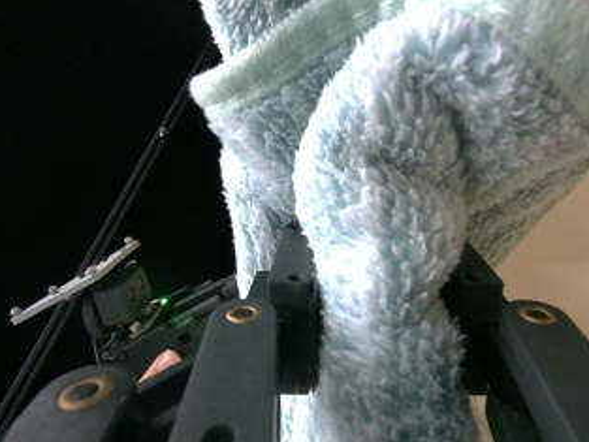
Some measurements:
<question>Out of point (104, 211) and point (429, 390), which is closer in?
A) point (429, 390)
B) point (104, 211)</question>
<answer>A</answer>
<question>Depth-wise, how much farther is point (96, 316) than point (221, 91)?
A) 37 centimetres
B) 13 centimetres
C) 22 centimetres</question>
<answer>C</answer>
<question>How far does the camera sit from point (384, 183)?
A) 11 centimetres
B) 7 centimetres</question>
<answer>B</answer>
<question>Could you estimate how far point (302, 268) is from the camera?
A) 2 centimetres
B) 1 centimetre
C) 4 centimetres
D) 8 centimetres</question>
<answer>D</answer>
